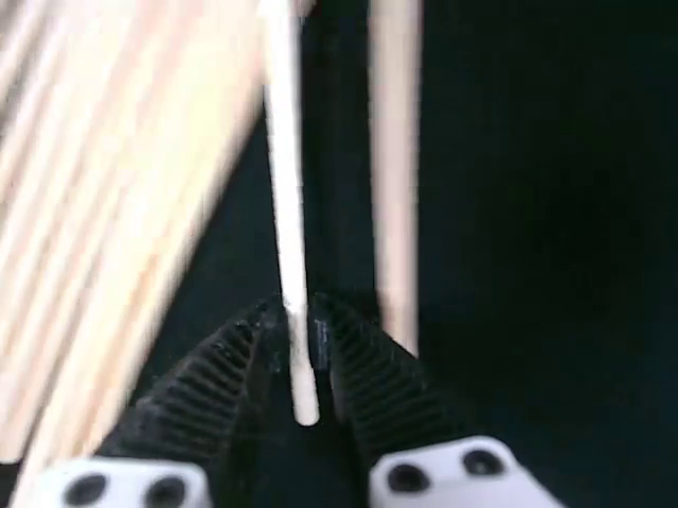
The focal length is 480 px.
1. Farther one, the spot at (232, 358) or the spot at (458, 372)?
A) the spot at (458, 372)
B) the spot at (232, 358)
A
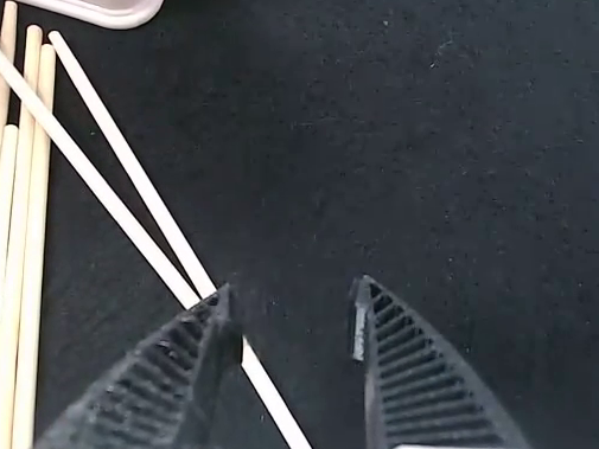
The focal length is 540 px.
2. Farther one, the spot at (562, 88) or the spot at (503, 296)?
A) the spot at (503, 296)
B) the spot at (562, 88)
B
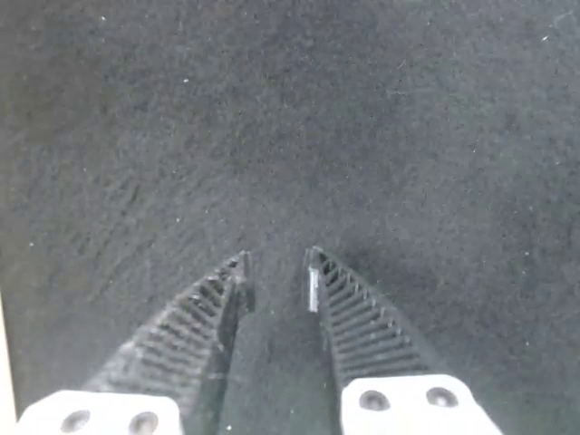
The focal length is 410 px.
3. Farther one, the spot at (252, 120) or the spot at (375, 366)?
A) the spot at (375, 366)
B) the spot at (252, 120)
B
